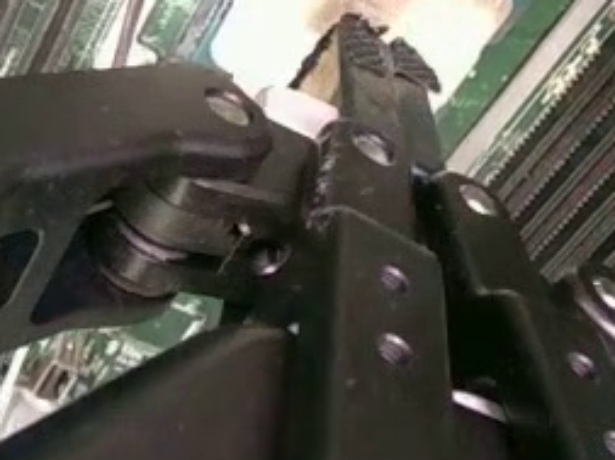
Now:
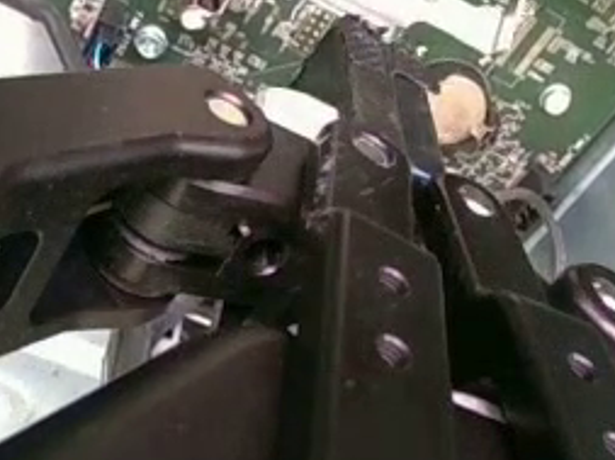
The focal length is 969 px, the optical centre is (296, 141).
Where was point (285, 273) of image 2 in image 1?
on the gripper
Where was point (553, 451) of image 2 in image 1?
on the gripper
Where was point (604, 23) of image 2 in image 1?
hidden
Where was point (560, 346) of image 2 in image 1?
on the gripper
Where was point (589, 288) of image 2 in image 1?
on the gripper
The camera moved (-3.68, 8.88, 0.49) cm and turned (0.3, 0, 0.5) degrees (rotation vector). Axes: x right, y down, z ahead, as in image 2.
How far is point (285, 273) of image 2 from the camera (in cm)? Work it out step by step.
In image 1: it moves with the camera, so can't triangulate
Estimated depth ≈ 10.0 cm
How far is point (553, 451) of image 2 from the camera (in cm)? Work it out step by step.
In image 1: it moves with the camera, so can't triangulate
Estimated depth ≈ 8.3 cm
